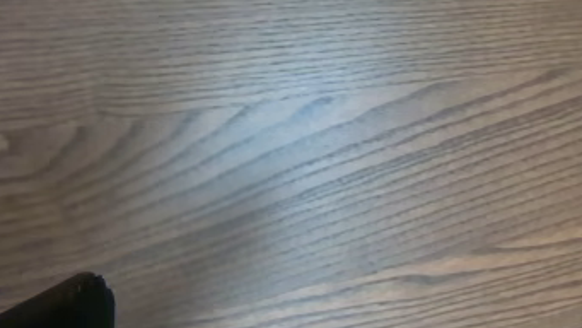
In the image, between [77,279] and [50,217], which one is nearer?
[77,279]

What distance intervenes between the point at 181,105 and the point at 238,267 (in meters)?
0.104

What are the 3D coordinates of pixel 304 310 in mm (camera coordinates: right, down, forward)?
(10, 91, 361)

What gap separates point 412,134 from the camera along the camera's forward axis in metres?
0.373

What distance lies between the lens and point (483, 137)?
38.2cm

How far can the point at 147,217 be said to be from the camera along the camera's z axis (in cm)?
34.6

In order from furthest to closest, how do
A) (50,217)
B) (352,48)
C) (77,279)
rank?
(352,48) > (50,217) > (77,279)

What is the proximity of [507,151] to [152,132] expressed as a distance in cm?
24.0

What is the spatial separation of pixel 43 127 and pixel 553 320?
1.179 ft

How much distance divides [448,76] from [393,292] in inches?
6.01

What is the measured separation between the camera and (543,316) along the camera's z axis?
38.9cm

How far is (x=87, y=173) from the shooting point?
34.1 cm

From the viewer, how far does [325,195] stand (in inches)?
14.30

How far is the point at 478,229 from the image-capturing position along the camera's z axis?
1.250 feet

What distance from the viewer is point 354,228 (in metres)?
0.366

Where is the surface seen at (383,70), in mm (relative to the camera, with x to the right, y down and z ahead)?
(63, -63, 370)

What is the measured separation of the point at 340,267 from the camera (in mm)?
365

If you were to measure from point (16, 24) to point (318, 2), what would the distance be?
6.96 inches

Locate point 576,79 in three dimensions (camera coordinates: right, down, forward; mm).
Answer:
(219, -64, 395)

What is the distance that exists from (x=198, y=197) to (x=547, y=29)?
0.913ft

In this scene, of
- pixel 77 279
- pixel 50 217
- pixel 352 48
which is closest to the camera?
pixel 77 279

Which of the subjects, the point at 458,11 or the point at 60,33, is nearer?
the point at 60,33

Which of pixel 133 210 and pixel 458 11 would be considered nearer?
pixel 133 210
